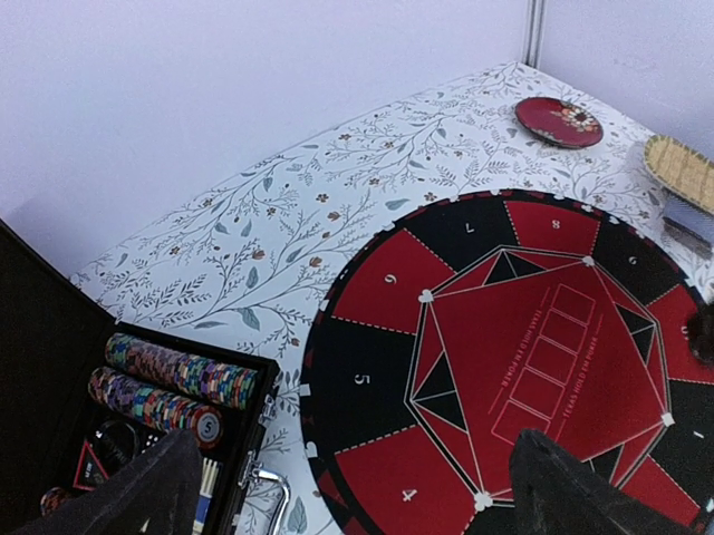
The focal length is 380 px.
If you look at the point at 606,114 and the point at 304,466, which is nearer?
the point at 304,466

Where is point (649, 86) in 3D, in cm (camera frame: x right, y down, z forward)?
(59.3, -35.4, 54.6)

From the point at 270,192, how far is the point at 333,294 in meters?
0.202

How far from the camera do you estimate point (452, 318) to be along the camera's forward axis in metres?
0.368

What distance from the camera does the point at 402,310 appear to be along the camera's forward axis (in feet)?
1.249

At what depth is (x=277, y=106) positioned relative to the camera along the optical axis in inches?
20.72

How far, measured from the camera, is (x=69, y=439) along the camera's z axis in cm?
27.9

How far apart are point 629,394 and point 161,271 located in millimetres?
558

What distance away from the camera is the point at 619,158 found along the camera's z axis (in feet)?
1.642

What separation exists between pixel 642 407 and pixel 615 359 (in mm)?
58

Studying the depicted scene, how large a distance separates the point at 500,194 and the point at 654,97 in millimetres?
486

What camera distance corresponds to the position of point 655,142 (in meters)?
0.476

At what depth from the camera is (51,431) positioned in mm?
281

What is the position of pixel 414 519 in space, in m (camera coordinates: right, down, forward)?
(0.049, 0.208, 0.256)

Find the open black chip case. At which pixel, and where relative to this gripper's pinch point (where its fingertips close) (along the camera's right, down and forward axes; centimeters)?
[45, 368], offset (-31.7, 5.7, 19.7)

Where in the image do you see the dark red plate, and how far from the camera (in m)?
(558, 120), 0.563 m

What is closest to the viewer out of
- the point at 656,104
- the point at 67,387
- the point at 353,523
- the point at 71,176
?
the point at 353,523

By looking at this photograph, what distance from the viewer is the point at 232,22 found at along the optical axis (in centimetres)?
40.6

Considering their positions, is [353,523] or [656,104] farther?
[656,104]

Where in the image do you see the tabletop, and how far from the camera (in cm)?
(279, 223), 48.0 cm
